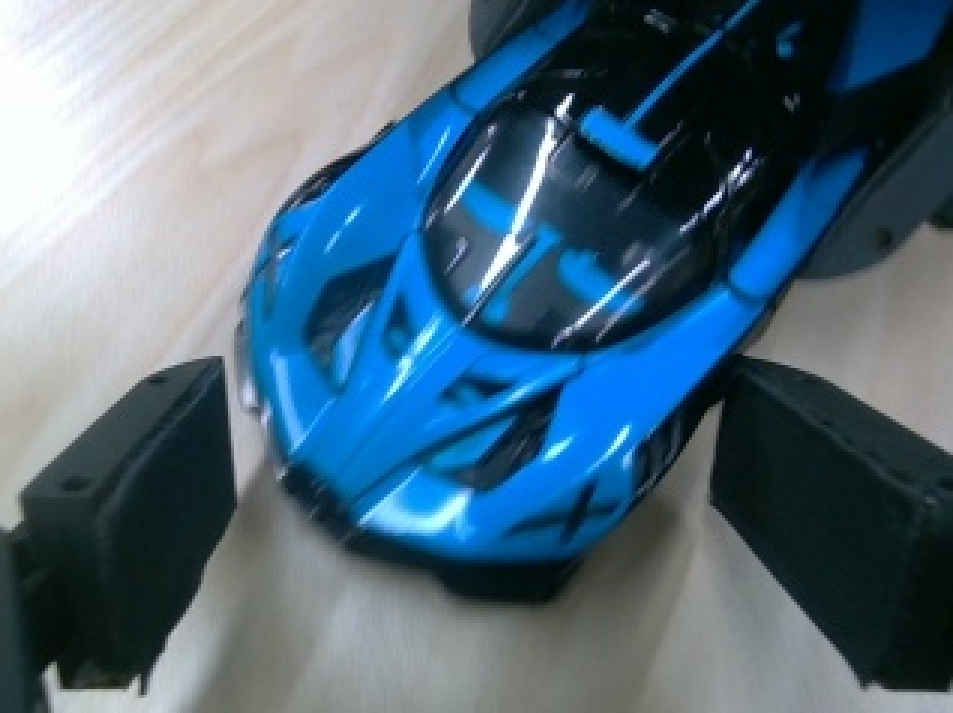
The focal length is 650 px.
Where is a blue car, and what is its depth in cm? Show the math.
Position in the image: (525, 271)
Edges: (414, 112), (750, 337)
Size in the image = √((750 - 414)² + (337 - 112)²) = 404 px
True size ≈ 5.5 cm
Distance = focal length · true size / size in the image = 650 · 5.5 / 404 = 8.8 cm
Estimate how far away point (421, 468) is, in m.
0.079
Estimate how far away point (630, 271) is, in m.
0.084
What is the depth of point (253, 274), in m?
0.090
